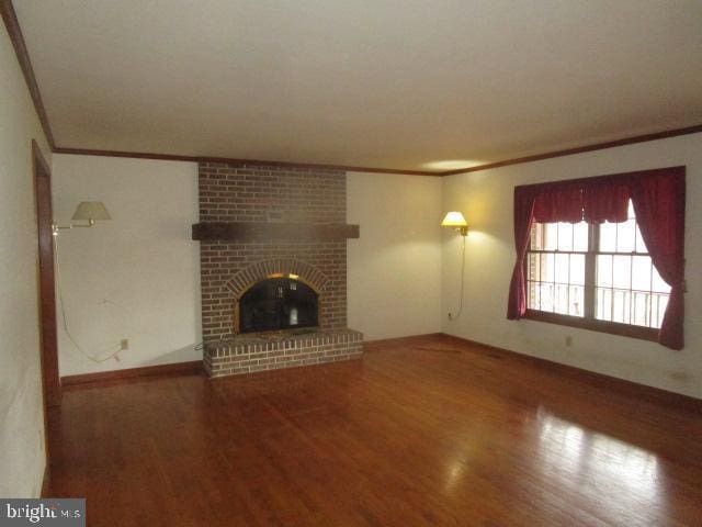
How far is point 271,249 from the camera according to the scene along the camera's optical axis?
225 inches

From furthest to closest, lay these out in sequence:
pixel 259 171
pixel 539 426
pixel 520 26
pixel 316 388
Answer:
pixel 259 171 → pixel 316 388 → pixel 539 426 → pixel 520 26

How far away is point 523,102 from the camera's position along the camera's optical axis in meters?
3.25

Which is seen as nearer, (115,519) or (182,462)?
(115,519)

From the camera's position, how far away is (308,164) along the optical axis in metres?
5.81

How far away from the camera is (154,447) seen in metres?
3.37

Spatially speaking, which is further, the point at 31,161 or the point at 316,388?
the point at 316,388

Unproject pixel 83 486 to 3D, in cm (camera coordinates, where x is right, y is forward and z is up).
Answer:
(-159, 286, -133)

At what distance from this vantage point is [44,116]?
348 cm

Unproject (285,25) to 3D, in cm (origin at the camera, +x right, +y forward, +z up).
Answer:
(-28, 207, 103)

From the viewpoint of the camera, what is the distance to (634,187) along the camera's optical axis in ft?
14.5

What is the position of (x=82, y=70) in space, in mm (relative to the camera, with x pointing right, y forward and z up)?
(-1461, 2607, 1049)

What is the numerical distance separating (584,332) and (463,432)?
2190 mm

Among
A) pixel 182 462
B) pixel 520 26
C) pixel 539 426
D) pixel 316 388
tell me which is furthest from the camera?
pixel 316 388

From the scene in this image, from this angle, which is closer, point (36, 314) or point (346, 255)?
point (36, 314)

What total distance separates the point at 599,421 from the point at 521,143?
8.47 feet

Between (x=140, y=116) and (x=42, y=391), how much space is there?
201 centimetres

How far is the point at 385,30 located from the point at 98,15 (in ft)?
3.96

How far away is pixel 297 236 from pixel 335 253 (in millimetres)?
583

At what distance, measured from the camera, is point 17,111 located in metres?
2.24

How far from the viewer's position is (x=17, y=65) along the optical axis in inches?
89.8

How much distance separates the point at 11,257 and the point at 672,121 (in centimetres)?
455

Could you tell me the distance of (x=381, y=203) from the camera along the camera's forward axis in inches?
253
